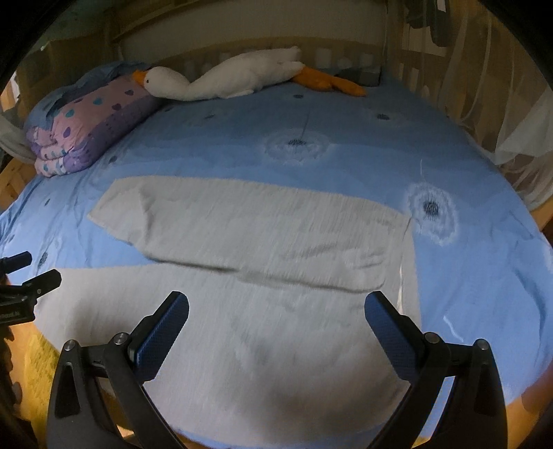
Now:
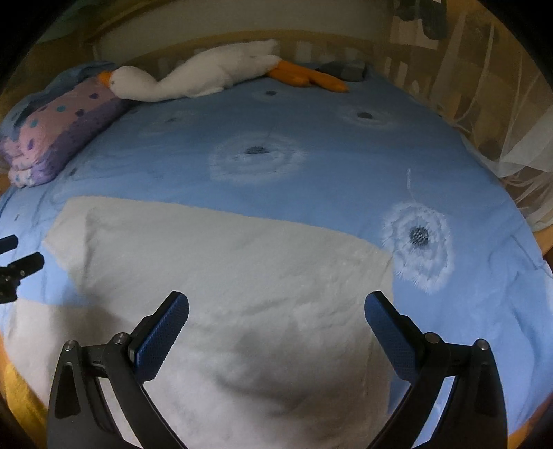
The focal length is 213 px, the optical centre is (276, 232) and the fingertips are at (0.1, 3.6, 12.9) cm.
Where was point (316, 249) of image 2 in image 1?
[352, 212]
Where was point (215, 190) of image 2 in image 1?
[268, 170]
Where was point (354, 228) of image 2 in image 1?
[380, 199]
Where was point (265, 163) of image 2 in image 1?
[307, 152]
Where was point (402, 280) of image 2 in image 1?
[420, 236]
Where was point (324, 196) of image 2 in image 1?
[355, 176]
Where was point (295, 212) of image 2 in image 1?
[334, 187]
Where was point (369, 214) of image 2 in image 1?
[391, 190]
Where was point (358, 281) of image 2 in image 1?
[386, 237]
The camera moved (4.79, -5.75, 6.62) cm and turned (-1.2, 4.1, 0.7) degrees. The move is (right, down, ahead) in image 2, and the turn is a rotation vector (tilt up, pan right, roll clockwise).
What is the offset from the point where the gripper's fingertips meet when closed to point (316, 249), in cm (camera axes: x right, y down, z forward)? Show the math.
Match in image 1: (352, 212)
Lens distortion: small
Without the rotation = (352, 212) rotated by (1.2, -4.1, -0.7) degrees = (335, 207)
Disparity in y = 207 - 249 = -42 px
Pixels from centre = 207 - 232 = -25 px
Depth = (focal length * move down - pixels from centre * move ahead) / disparity = (213 * (-5.75) - (-25) * 6.62) / (-42) = (-1224.75 - (-165.5)) / (-42) = -1059.25 / (-42) = 25.2 cm
Right of the camera = (x - centre x) * depth / focal length = (316 - 276) * 25.2 / 213 = 4.7 cm
Down from the camera = (y - centre y) * depth / focal length = (249 - 232) * 25.2 / 213 = 2.0 cm
From the fingertips = (right, down, depth) - fingertips = (4.7, 2.0, 25.2) - (0.1, 3.6, 12.9) = (4.6, -1.6, 12.3) cm
Between the fingers? no
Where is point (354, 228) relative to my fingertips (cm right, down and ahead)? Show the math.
Match in image 1: (380, 199)
Lens distortion: too large to triangulate
Depth by eye ≈ 25.9 cm
Right of the camera ≈ 10.0 cm
Down from the camera ≈ -0.5 cm
From the fingertips = (right, down, depth) - fingertips = (10.0, -0.5, 25.9) - (0.1, 3.6, 12.9) = (9.9, -4.1, 13.0) cm
Between the fingers? no
